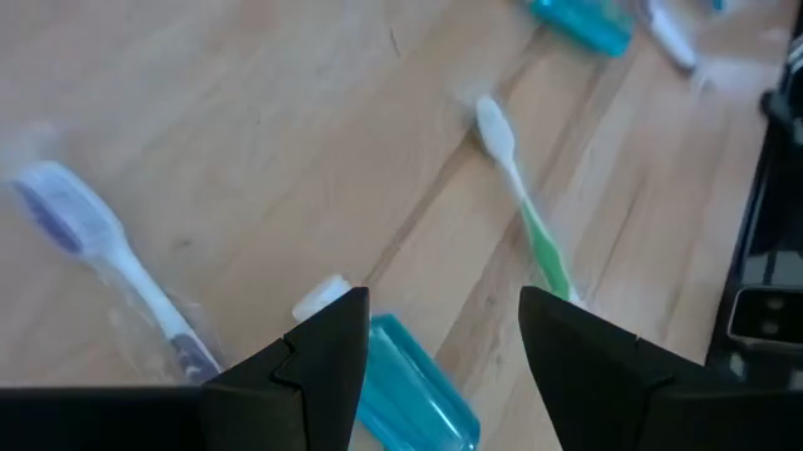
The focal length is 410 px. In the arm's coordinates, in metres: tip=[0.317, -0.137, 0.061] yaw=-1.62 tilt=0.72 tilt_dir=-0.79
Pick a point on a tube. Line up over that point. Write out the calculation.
Tube: at (420, 400)
Going straight down, the gripper lands at: (349, 298)
Error right in the picture ≈ 0.027 m
Error up in the picture ≈ -0.040 m
Picture right, in the arm's axes = (cos(yaw), sin(yaw)) = (cos(-1.62), sin(-1.62)) = (-0.049, -0.999)
Picture up, in the arm's axes = (-sin(yaw), cos(yaw)) = (0.999, -0.049)
Move = error right × picture right + error up × picture up = 0.027 × (-0.049, -0.999) + (-0.040) × (0.999, -0.049) = (-0.041, -0.025) m
Goal = tip + move = (0.317, -0.137) + (-0.041, -0.025) = (0.276, -0.162) m
Length of the move = √((-0.041)² + (-0.025)²) = 0.048 m
Already lined up (within 0.02 m)? 0.048 ≥ 0.02, so no
